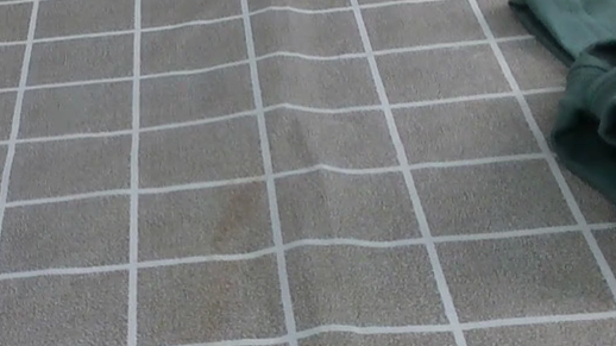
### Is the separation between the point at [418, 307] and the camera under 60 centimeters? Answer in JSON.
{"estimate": true}

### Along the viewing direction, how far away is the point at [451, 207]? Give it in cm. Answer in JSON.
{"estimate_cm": 36.8}

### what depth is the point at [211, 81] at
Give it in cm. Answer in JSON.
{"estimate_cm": 43.8}

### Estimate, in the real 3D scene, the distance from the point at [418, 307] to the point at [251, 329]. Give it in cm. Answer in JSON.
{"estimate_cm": 5.1}

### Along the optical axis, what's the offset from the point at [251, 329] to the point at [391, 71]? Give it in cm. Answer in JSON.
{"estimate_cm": 11.7}

